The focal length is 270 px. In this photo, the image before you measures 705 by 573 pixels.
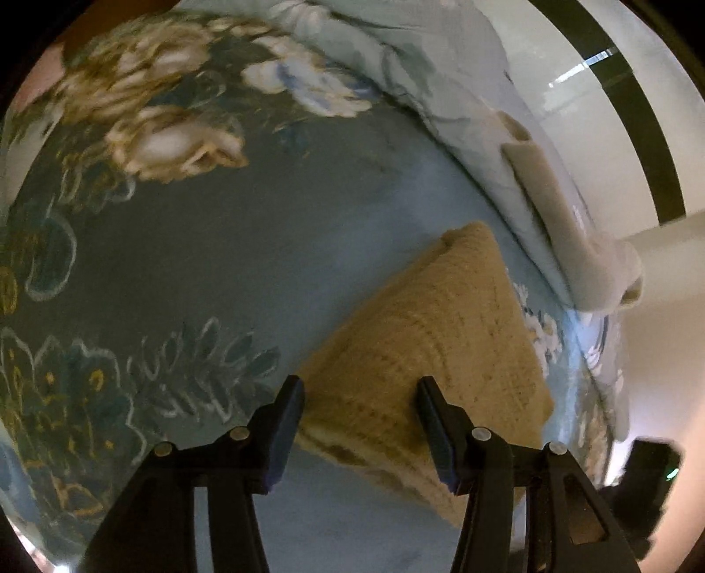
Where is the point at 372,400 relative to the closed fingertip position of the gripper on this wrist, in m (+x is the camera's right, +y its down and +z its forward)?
(0.007, 0.005, -0.016)

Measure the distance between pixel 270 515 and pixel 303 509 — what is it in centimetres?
2.3

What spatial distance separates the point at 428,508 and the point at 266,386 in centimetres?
18.1

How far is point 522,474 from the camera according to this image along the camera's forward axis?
0.205 feet

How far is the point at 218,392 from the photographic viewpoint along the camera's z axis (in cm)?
13.6

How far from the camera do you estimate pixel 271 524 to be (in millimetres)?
129

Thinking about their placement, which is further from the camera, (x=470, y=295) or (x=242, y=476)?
(x=470, y=295)

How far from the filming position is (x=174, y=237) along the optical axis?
139 mm

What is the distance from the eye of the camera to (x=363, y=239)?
0.213 meters

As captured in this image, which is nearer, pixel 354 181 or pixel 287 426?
pixel 287 426

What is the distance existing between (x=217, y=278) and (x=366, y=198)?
14.4 centimetres

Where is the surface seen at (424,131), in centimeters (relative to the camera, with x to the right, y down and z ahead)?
(9.4, -24.5, 30.4)

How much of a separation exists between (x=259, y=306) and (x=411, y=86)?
1.056ft

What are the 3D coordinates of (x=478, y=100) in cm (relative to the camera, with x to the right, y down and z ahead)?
(17.7, -30.3, 27.5)

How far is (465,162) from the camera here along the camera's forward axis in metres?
0.310

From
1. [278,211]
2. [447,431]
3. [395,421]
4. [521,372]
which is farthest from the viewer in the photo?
[521,372]

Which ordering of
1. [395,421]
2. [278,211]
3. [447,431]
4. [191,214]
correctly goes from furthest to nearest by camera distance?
[278,211] → [191,214] → [395,421] → [447,431]

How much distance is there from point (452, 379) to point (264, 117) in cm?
26.0

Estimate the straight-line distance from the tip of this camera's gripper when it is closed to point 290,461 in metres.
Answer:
0.074

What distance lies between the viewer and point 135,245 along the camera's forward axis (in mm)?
124

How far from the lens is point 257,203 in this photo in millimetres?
174

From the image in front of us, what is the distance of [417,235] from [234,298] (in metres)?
0.175

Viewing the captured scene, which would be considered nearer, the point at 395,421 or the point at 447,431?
the point at 447,431

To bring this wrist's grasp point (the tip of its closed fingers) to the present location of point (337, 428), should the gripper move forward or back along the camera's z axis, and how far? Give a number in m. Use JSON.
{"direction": "back", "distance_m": 0.020}

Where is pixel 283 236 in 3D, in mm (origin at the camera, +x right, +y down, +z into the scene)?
(-50, -51, 179)

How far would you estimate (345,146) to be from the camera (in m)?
0.228

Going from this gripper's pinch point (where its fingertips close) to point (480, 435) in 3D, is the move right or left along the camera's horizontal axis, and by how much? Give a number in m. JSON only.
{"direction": "right", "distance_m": 0.041}
